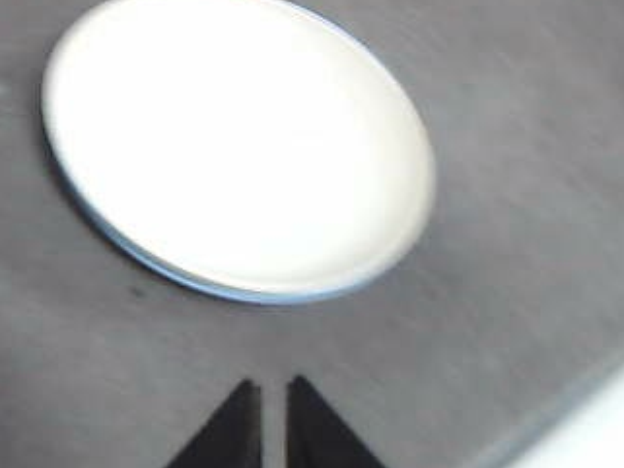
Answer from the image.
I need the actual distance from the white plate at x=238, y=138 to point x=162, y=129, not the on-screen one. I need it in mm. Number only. 42
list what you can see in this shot white plate, grey surface, black gripper fingers, white area in the corner
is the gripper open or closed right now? It looks nearly closed, with just a narrow gap between the fingers.
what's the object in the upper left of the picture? It's a white plate with a blue edge.
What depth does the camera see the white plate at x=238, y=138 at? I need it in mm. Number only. 479
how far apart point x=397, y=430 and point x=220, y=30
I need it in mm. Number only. 245
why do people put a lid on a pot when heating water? The lid keeps heat and steam in, so the water boils faster.
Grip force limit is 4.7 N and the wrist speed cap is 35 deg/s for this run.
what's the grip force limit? The grip force limit is 4.7 N.
